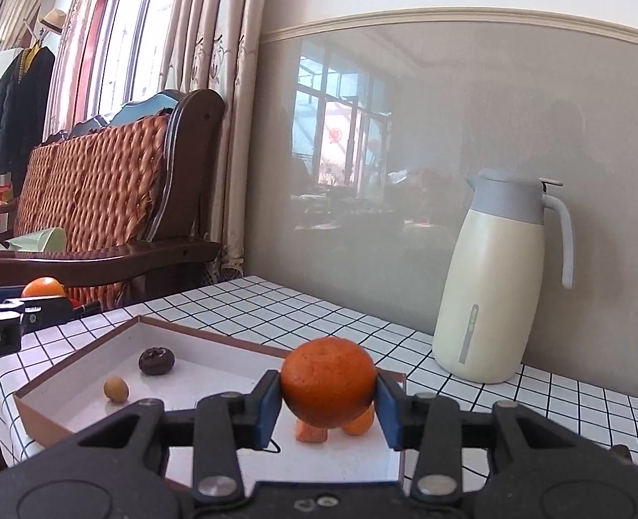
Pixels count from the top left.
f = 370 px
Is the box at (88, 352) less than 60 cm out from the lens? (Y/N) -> Y
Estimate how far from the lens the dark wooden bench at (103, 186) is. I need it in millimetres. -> approximately 858 mm
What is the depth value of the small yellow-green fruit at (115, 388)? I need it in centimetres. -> approximately 31.7 cm
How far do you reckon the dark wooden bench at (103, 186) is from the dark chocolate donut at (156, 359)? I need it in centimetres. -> approximately 68.6 cm
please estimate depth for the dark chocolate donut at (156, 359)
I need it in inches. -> approximately 15.0 in
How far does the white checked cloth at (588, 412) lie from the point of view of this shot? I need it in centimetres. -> approximately 36.4 cm
